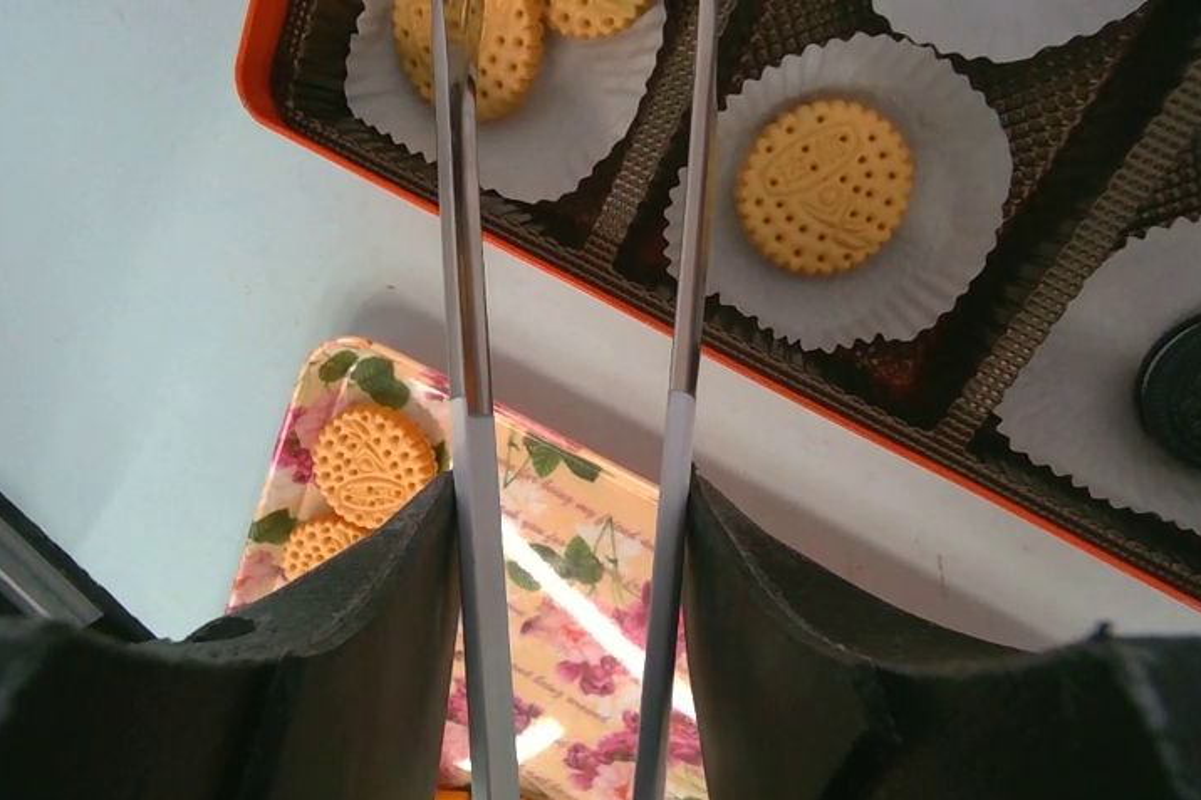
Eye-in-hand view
To centre the golden cookie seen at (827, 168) in a zoomed-in view, which direction should the image itself be dragged, left or right?
left
After exchanging the two side halves of this picture, would the left half contain the golden cookie?
yes
